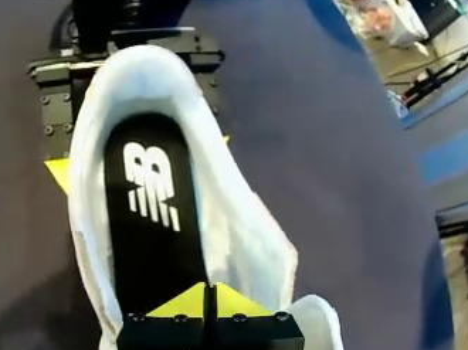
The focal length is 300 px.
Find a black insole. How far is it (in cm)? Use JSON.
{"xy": [159, 261], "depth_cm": 17.4}
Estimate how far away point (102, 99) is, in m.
0.131
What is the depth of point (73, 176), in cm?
13.3
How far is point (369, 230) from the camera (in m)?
0.271
